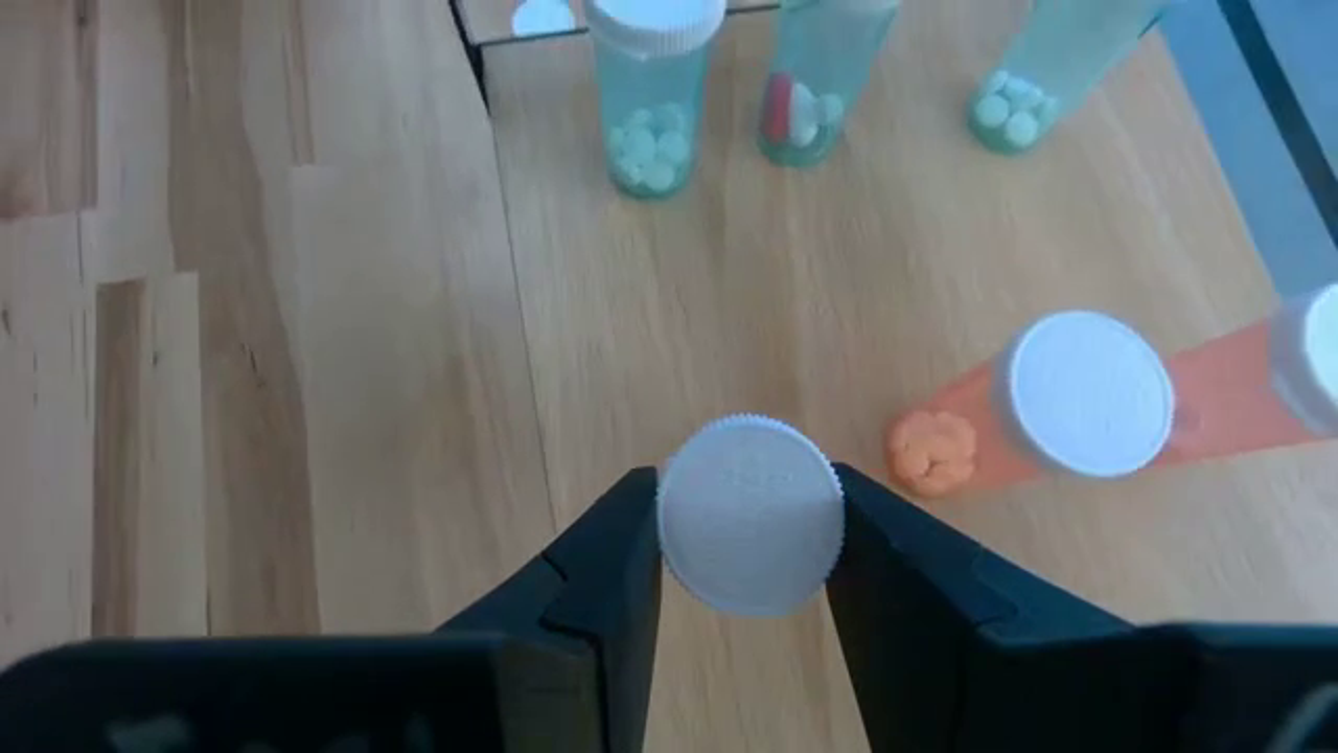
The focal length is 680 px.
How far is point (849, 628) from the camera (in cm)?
8.9
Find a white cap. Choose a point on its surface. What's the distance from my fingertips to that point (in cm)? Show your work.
Where the fingertips would meet: pixel (747, 492), depth ≈ 10.9 cm
White cap: pixel (1083, 379), depth ≈ 10.4 cm
Ahead = object depth - fingertip depth = 10.4 - 10.9 = -0.5 cm
Right of the fingertips ≈ 5.1 cm
Down from the fingertips ≈ -1.8 cm
Distance = √(ahead² + right² + down²) = √((-0.5)² + 5.1² + (-1.8)²) = 5.4 cm
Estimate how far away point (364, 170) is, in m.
0.333
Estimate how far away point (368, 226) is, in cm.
32.6
